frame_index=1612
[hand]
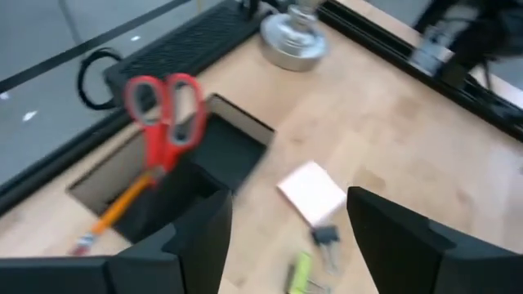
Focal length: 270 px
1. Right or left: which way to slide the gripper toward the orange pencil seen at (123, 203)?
Left
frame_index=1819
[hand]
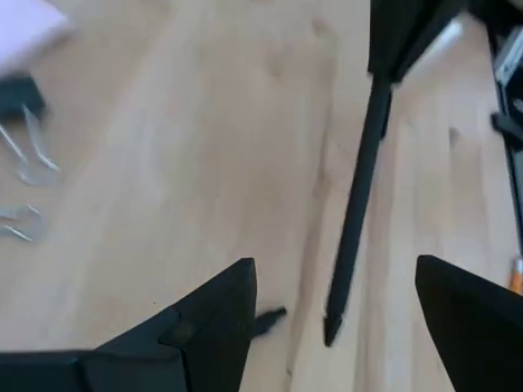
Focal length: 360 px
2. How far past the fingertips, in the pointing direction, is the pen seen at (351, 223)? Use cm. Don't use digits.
Six centimetres
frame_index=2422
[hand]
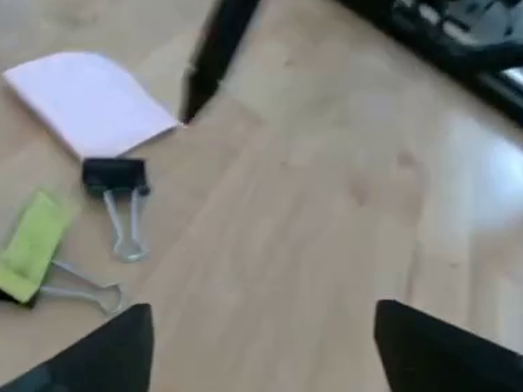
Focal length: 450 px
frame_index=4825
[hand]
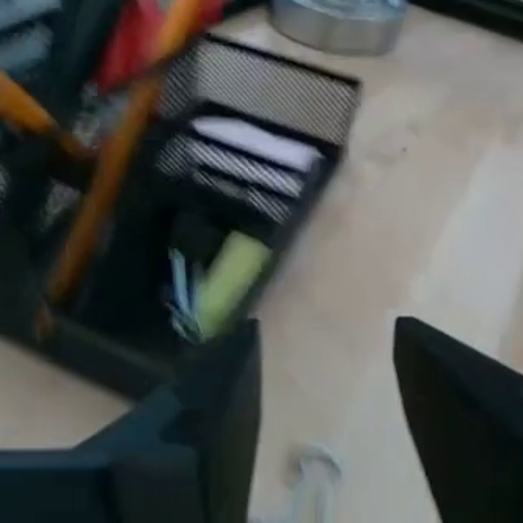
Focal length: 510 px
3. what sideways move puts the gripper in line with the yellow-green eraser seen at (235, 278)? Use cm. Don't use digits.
Left by three centimetres
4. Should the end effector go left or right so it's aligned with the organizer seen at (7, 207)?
Left
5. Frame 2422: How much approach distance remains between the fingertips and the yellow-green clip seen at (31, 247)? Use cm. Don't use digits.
Eight centimetres
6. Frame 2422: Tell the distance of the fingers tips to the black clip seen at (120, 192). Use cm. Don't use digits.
Fourteen centimetres
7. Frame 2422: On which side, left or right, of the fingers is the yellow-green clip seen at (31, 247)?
Left
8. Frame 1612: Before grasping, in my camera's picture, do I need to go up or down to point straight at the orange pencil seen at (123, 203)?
Down
